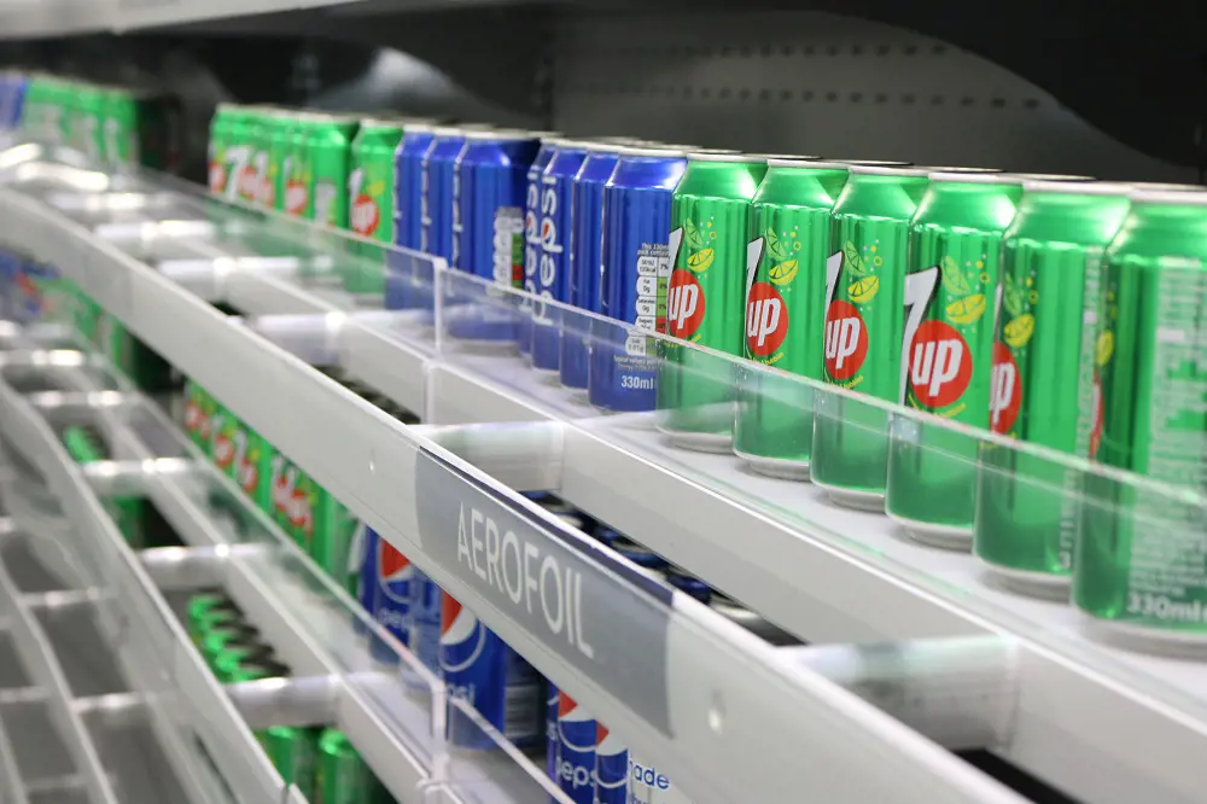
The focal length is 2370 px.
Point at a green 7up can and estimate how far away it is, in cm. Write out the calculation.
Position in the image: (946, 350)
Opposite edges: (925, 542), (968, 173)
Apparent size = √((968 - 925)² + (542 - 173)²) = 371 px
True size ≈ 11.9 cm
Depth = focal length · true size / apparent size = 2370 · 11.9 / 371 = 76.0 cm
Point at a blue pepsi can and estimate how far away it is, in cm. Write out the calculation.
Position in the image: (633, 277)
Opposite edges: (618, 409), (647, 149)
Apparent size = √((647 - 618)² + (409 - 149)²) = 262 px
True size ≈ 10.7 cm
Depth = focal length · true size / apparent size = 2370 · 10.7 / 262 = 96.8 cm
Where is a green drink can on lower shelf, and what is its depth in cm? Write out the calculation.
Position in the image: (1042, 380)
Opposite edges: (1020, 590), (1067, 185)
Apparent size = √((1067 - 1020)² + (590 - 185)²) = 408 px
True size ≈ 12.1 cm
Depth = focal length · true size / apparent size = 2370 · 12.1 / 408 = 70.3 cm
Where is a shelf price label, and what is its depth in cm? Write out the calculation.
Position in the image: (550, 584)
Opposite edges: (415, 476), (666, 681)
Apparent size = √((666 - 415)² + (681 - 476)²) = 324 px
True size ≈ 10.6 cm
Depth = focal length · true size / apparent size = 2370 · 10.6 / 324 = 77.5 cm
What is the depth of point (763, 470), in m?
0.858
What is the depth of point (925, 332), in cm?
76.7
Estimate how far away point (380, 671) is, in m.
1.308
